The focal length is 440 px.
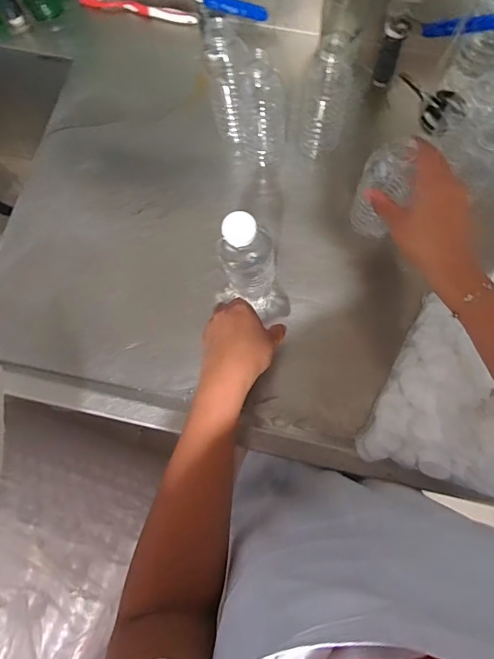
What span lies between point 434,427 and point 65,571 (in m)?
0.416

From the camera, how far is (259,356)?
0.425m

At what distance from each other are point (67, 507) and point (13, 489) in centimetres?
7.7

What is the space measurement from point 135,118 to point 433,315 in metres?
0.499

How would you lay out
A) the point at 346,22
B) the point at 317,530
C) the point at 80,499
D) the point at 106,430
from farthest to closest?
the point at 106,430 → the point at 80,499 → the point at 346,22 → the point at 317,530

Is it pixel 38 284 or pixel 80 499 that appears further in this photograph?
pixel 80 499

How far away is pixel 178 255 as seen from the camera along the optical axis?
0.591 m

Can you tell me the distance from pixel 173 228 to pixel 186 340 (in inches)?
5.91

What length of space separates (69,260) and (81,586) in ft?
1.221

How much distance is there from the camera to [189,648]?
0.368m

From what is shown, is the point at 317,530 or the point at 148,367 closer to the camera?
the point at 317,530

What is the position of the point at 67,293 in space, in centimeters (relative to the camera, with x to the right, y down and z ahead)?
(-23.1, -4.9, 58.7)

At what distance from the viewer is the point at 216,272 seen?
586 millimetres

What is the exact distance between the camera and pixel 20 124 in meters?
0.891

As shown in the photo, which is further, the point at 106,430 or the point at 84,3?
the point at 106,430

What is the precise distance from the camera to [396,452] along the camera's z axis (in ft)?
1.575

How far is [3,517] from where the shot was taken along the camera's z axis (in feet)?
1.850

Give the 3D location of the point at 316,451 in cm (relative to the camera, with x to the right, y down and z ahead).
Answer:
(8.2, 14.0, 52.4)

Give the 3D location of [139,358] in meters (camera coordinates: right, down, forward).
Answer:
(-0.138, 0.036, 0.588)

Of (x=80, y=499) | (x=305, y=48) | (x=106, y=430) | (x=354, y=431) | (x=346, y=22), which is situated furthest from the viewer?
(x=106, y=430)

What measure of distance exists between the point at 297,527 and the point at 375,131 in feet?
1.823

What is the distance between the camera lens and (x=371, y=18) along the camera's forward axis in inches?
21.93

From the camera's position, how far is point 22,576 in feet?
1.515
